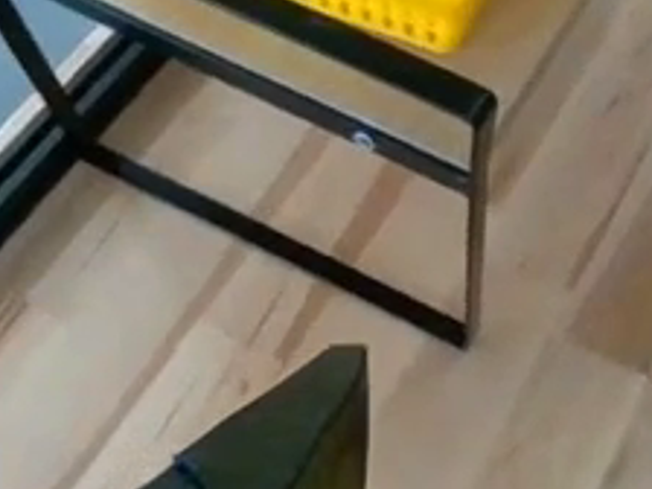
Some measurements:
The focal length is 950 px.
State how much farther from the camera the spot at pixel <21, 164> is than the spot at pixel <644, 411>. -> The spot at pixel <21, 164> is 7.3 centimeters farther back.
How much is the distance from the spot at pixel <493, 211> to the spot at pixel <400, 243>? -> Close to 4.6 centimeters.
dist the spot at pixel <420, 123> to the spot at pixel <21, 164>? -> Looks like 23.9 centimeters.
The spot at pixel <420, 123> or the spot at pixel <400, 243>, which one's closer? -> Pretty sure it's the spot at pixel <420, 123>.
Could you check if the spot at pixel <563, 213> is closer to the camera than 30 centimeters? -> No
